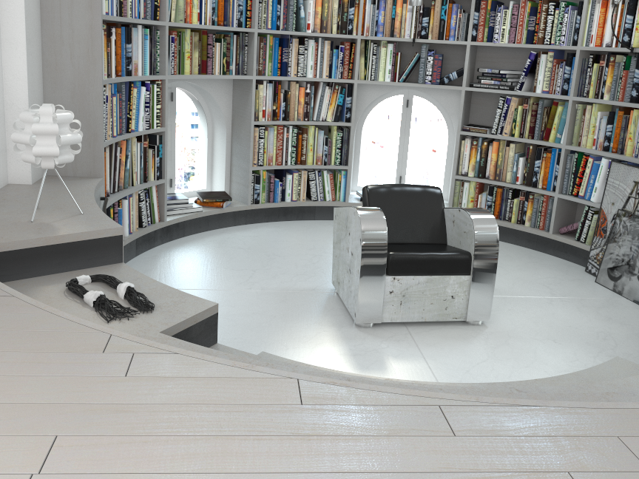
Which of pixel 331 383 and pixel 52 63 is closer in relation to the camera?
pixel 331 383

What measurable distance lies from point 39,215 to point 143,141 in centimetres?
169

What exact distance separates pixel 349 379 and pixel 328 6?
416cm

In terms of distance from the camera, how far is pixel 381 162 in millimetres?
31069

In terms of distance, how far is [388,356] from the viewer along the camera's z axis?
346 centimetres

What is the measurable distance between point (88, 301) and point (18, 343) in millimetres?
710

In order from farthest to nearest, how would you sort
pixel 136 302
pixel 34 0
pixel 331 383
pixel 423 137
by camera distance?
pixel 423 137 → pixel 34 0 → pixel 136 302 → pixel 331 383

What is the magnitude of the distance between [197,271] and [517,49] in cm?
334

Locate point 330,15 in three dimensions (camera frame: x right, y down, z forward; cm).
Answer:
(10, -193, 554)

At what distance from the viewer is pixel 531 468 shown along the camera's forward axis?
1.45 m

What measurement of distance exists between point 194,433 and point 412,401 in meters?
0.55

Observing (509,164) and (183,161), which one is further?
(183,161)

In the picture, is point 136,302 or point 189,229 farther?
point 189,229

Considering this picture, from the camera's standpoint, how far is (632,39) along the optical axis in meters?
4.66

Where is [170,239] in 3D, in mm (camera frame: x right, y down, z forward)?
(-1167, -3, 5106)

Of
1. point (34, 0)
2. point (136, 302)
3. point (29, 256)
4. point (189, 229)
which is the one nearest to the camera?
point (136, 302)

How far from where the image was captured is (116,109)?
416 cm

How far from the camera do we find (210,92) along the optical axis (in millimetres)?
5536

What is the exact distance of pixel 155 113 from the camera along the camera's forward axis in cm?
467

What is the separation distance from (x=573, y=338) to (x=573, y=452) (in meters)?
2.50

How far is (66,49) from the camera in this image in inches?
147

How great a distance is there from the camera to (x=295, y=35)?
5571mm

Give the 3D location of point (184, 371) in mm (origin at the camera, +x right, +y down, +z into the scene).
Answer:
(-357, 348, 1743)
